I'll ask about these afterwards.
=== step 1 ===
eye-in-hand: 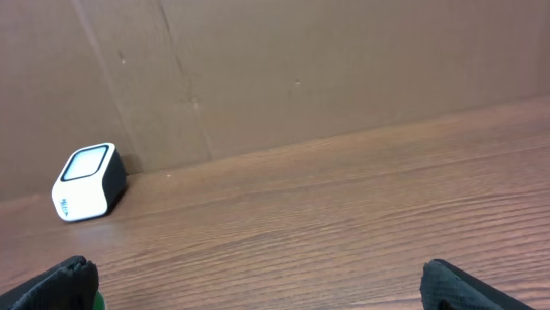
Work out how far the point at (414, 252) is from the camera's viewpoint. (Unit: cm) 33.7 cm
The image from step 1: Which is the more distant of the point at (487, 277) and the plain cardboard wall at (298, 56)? the plain cardboard wall at (298, 56)
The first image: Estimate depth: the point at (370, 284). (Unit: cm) 31.3 cm
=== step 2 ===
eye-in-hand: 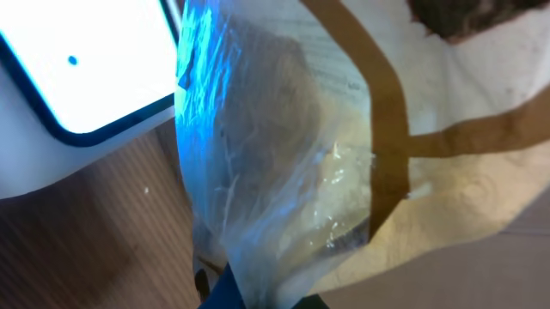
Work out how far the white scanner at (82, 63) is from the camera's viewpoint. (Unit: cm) 12.4 cm
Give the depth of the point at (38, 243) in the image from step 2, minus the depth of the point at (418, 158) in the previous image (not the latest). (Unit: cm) -33.4 cm
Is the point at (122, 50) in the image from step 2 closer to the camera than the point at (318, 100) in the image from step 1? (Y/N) Y
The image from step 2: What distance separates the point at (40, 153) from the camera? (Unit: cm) 11.6 cm
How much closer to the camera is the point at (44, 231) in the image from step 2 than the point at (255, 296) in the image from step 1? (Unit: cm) 16.0 cm
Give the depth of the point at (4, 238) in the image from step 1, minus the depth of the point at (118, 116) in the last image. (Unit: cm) 40.5 cm
